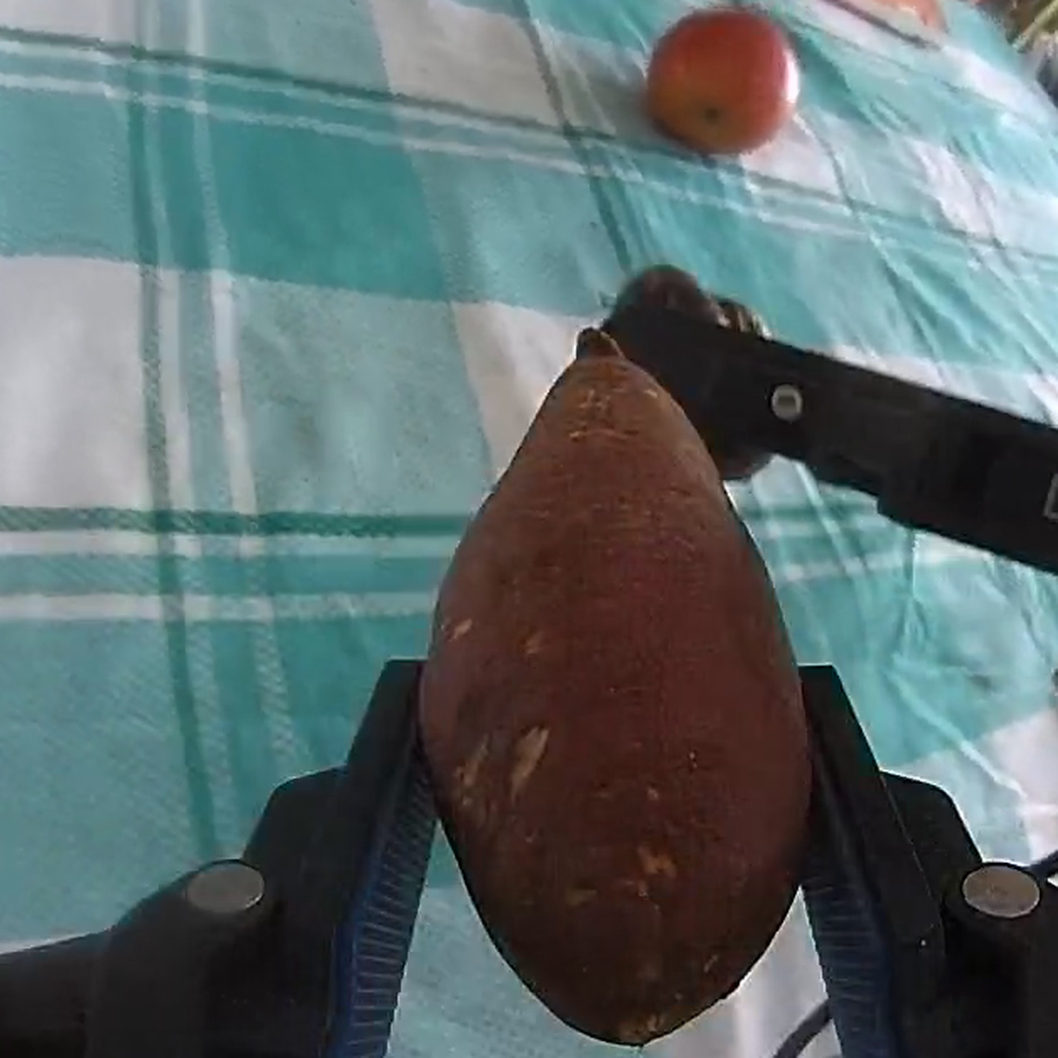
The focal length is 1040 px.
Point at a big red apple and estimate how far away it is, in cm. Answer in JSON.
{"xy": [723, 80], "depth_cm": 42.8}
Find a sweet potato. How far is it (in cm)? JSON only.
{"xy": [612, 703], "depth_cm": 9.7}
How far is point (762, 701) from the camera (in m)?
0.10
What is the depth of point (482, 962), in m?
0.22
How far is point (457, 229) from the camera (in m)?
0.35
